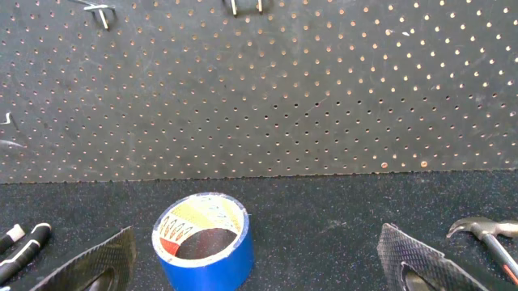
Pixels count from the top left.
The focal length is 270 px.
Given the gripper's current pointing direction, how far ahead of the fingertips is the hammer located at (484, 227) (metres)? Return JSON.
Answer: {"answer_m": 0.118}
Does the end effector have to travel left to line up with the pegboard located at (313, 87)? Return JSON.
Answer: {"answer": false}
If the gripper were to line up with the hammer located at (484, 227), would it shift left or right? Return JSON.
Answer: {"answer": "right"}
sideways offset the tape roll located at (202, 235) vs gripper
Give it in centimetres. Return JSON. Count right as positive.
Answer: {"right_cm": -6.4}
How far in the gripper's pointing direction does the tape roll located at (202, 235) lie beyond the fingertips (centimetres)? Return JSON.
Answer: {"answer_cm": 13.9}
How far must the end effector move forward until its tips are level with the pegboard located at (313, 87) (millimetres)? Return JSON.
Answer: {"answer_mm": 242}
